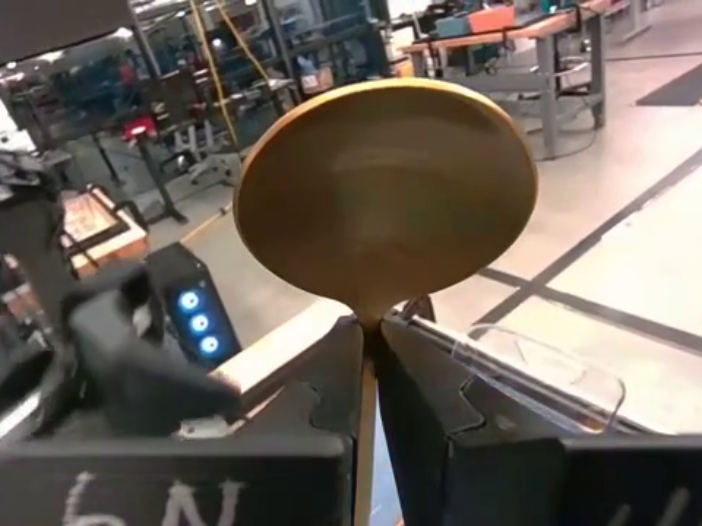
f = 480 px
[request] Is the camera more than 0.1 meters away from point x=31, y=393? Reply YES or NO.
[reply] YES
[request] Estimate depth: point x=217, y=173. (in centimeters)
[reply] About 496.3 centimeters
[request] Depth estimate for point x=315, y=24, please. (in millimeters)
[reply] About 5280 millimeters
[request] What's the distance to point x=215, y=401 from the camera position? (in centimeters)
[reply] About 17.7 centimeters
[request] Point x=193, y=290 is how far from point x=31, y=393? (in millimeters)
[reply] About 1905 millimeters
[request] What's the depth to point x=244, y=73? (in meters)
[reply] About 4.458 meters
